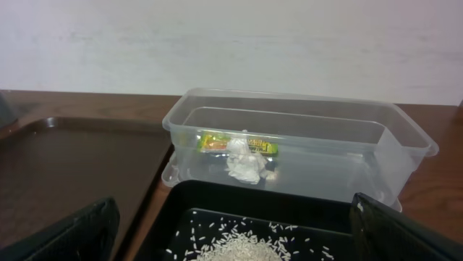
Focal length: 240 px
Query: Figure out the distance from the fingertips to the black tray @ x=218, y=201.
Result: Around 20.0 cm to the black tray @ x=218, y=201.
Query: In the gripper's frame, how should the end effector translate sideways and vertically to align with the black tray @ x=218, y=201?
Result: You'd move 1.5 cm left and 12.8 cm down.
